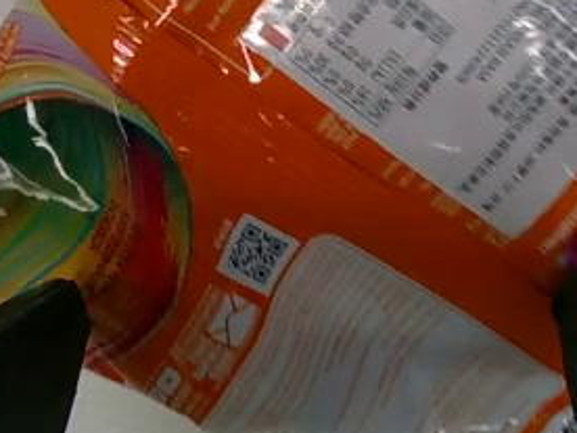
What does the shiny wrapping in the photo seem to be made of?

It seems to be made of thin, glossy plastic film.

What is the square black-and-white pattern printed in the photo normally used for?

scanning with a phone

How far is the orange packet at pixel <377, 149> away from the spot at pixel <251, 218> in mm? Leave out the unit.

25

How far back from the lens is the orange packet at pixel <377, 149> in mm? Leave out the unit.

138

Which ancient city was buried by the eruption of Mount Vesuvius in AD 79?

Pompeii

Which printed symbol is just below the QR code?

an envelope

Between the spot at pixel <67, 272> and the spot at pixel <13, 147>, how far is it in mm? Leave out the unit.

24

